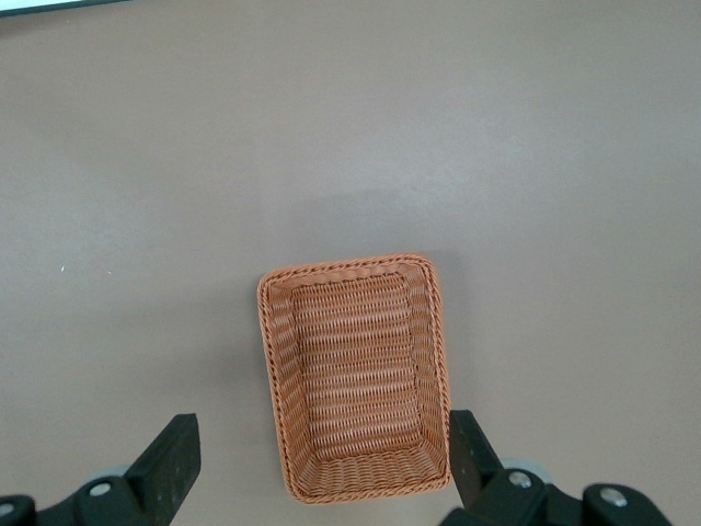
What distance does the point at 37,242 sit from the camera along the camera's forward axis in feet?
2.070

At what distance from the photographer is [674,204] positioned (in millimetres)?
608

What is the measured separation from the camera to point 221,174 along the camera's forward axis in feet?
2.022

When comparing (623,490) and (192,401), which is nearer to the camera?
(623,490)

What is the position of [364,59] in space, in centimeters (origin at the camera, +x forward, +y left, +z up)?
(59.6, -1.5, 29.0)

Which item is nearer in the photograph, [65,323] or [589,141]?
[589,141]

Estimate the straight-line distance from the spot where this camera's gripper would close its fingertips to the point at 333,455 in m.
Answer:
0.546

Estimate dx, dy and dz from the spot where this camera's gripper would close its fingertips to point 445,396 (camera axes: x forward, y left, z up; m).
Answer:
(0.422, -0.138, -0.122)

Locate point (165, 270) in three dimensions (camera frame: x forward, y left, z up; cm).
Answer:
(63.2, 28.0, -0.8)

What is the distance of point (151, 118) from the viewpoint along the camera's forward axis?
0.610 metres

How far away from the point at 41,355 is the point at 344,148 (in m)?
0.562

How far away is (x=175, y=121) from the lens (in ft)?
1.999

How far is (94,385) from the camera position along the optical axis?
65.1cm

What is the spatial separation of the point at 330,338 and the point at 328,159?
0.263 meters

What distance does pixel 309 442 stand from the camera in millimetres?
651

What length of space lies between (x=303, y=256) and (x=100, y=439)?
17.08 inches

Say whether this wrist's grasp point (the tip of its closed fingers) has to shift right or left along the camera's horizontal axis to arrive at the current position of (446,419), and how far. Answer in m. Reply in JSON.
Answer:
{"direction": "right", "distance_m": 0.140}

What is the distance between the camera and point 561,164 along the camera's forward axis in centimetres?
60.6

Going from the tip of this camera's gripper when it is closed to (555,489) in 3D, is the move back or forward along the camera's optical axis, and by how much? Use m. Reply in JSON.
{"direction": "back", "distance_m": 0.058}

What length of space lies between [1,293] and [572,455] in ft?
2.985

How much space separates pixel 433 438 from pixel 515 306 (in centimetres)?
23.1

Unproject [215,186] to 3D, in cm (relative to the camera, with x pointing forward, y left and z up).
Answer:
(61.8, 20.2, 11.4)

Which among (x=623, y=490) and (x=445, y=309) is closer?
(x=623, y=490)

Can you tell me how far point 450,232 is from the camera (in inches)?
24.36

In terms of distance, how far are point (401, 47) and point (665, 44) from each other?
0.367 meters
